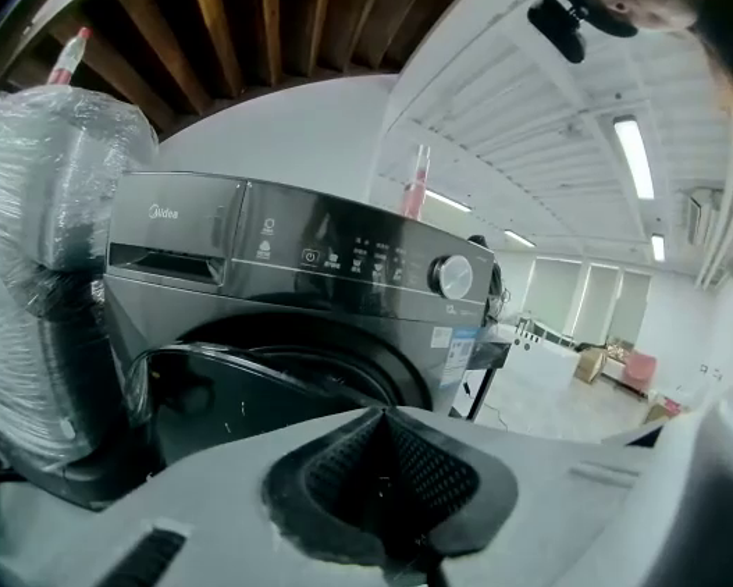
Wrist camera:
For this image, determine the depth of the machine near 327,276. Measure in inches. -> It's about 9.6 inches away.
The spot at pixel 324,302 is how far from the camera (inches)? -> 9.8 inches.
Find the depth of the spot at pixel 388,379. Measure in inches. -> Close to 12.1 inches.
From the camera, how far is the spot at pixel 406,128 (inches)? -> The camera is 92.1 inches from the spot at pixel 406,128.
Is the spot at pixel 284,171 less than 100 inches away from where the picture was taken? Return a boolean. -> True
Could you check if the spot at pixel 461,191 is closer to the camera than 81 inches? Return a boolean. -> False
